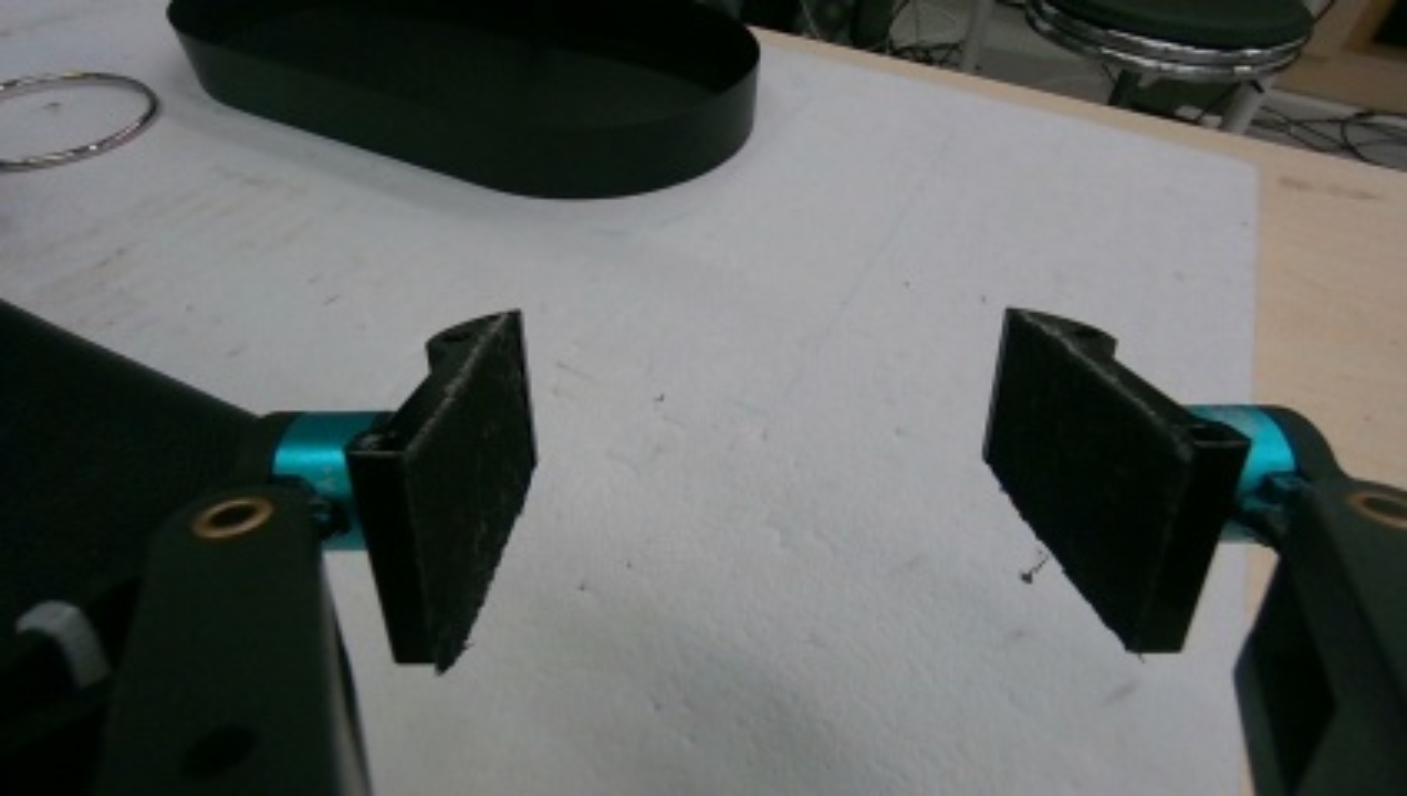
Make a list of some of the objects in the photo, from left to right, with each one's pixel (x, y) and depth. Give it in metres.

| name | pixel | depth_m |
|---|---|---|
| metal ring | [233, 515] | 0.079 |
| black oval tray | [539, 97] | 0.346 |

